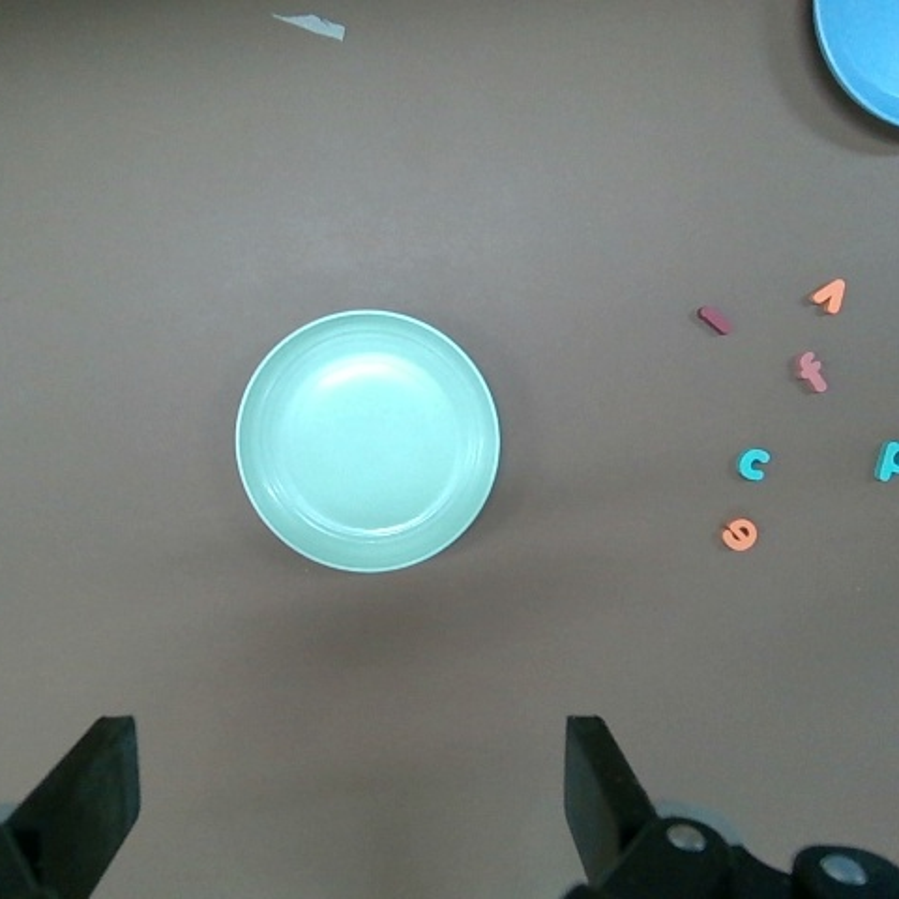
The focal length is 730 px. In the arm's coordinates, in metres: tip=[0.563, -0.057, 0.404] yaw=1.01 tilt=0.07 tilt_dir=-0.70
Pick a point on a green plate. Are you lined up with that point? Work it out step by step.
Green plate: at (366, 429)
Going straight down, the gripper lands at: (391, 455)
Error right in the picture ≈ -0.019 m
Error up in the picture ≈ 0.020 m
Picture right, in the arm's axes = (cos(yaw), sin(yaw)) = (cos(1.01), sin(1.01)) = (0.532, 0.847)
Picture up, in the arm's axes = (-sin(yaw), cos(yaw)) = (-0.847, 0.532)
Move = error right × picture right + error up × picture up = -0.019 × (0.532, 0.847) + 0.020 × (-0.847, 0.532) = (-0.027, -0.005) m
Goal = tip + move = (0.563, -0.057) + (-0.027, -0.005) = (0.536, -0.062) m
Length of the move = √((-0.027)² + (-0.005)²) = 0.027 m
Lined up (within 0.02 m)? 0.027 ≥ 0.02, so no
